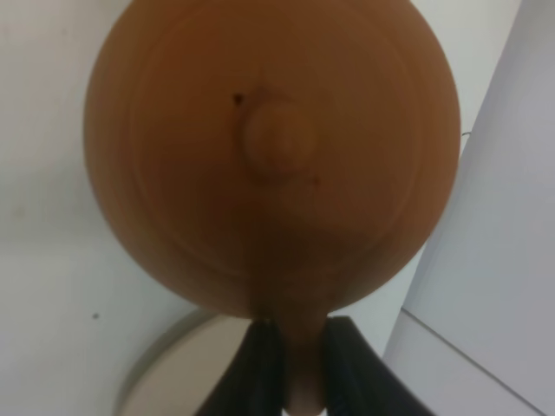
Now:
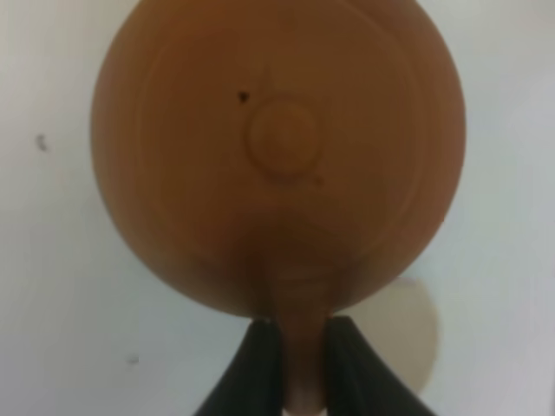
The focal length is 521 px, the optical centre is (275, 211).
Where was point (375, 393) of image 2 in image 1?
on the gripper
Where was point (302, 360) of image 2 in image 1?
moved
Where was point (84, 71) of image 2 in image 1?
out of view
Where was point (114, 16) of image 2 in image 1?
out of view
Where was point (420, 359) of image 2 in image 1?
hidden
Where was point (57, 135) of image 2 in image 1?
out of view
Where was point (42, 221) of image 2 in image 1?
out of view
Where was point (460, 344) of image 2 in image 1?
hidden
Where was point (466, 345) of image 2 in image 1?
hidden
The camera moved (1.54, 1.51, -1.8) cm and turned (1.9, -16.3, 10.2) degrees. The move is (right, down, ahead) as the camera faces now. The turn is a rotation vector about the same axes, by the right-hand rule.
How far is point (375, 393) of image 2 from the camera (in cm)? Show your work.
In image 1: it moves with the camera, so can't triangulate
Depth ≈ 8.4 cm
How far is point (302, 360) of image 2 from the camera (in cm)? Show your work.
In image 1: it moved, so can't triangulate
Depth ≈ 10.9 cm
